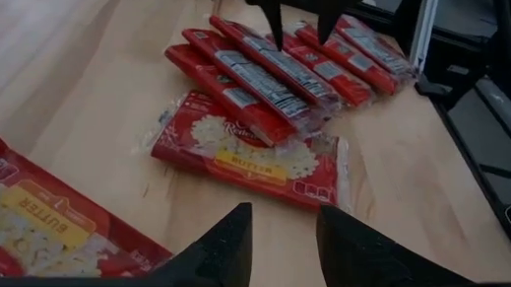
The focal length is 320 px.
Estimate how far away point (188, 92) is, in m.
0.327
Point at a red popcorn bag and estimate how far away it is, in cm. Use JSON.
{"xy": [204, 141], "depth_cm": 26.9}
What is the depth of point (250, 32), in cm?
37.2
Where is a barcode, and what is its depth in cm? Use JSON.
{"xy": [236, 94], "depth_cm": 30.0}
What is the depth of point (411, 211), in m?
0.302
